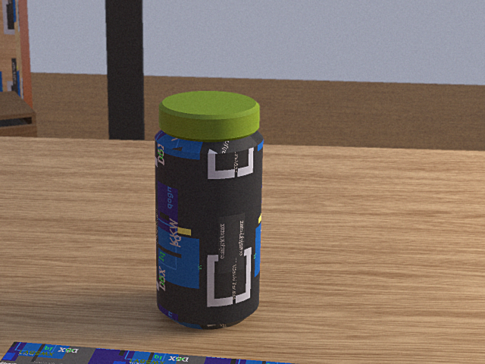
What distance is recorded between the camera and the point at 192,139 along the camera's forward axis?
1.748 ft

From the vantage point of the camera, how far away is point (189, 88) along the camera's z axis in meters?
4.703

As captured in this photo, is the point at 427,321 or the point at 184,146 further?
the point at 427,321

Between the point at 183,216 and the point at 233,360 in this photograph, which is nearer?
the point at 233,360

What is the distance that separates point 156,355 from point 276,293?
0.163m

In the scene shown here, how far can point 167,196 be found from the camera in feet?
1.801

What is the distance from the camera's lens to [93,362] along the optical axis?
0.461 metres

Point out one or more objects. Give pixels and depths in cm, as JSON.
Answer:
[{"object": "jar", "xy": [208, 208], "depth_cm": 54.1}]

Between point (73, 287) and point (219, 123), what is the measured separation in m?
0.162

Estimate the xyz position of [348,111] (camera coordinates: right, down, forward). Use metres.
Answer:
(0.462, -0.308, 4.367)

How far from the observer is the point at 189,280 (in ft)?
1.828

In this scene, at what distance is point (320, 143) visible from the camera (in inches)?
153.59

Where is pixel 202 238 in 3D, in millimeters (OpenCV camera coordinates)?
(-22, 31, 547)

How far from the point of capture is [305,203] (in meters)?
0.769

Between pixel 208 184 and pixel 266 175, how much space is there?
29.6cm

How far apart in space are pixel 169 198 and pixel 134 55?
97.73 inches

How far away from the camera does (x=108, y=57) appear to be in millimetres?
2990
